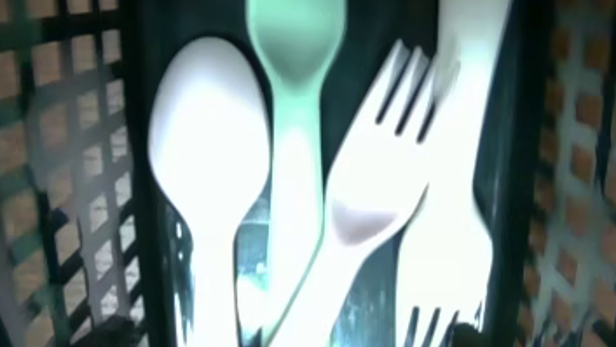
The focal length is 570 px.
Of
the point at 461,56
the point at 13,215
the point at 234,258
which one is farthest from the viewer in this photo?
the point at 234,258

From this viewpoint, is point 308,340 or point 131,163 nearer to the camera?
point 131,163

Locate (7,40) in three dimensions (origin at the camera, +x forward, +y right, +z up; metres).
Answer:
(0.092, -0.050, 0.022)

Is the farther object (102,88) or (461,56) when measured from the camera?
(461,56)

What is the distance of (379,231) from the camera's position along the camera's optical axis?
0.528 ft

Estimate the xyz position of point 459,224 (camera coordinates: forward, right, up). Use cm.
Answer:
(15.8, 4.2, -1.4)

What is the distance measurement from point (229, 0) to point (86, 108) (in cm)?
4.9

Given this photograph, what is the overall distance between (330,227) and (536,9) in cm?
7.8

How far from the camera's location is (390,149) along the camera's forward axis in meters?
0.154

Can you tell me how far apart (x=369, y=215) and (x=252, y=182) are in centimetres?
3.4

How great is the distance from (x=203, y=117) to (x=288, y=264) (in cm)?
5.1

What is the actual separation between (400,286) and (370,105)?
0.179 feet

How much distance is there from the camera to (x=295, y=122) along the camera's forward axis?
0.151 meters

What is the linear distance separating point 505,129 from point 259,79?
0.219 feet

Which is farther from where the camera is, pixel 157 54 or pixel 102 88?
pixel 157 54

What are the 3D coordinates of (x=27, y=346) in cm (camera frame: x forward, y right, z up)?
(9.8, -4.9, -3.0)

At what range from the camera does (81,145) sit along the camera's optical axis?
0.380ft

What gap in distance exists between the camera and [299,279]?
16.8cm

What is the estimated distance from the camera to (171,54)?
0.149 meters

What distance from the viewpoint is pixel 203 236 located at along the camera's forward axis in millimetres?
161

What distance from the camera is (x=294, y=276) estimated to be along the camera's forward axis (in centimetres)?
16.8

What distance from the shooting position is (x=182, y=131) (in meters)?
0.148

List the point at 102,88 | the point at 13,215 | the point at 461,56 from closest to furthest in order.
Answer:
the point at 13,215 < the point at 102,88 < the point at 461,56
